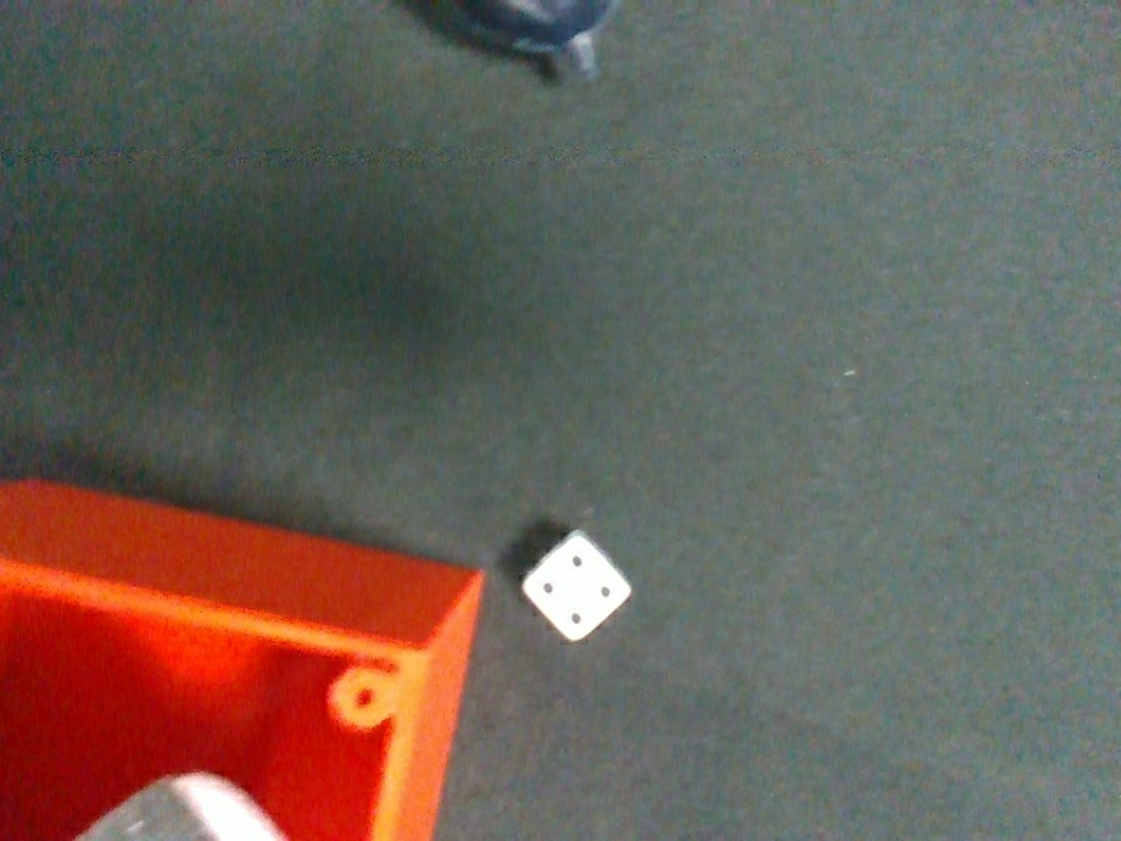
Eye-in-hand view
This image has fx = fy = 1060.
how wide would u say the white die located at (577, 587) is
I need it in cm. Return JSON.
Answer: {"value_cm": 1.8}
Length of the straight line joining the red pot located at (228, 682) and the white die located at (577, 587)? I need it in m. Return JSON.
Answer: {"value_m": 0.081}
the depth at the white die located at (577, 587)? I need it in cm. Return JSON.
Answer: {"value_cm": 21.7}
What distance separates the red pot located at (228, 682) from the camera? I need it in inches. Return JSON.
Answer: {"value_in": 9.2}
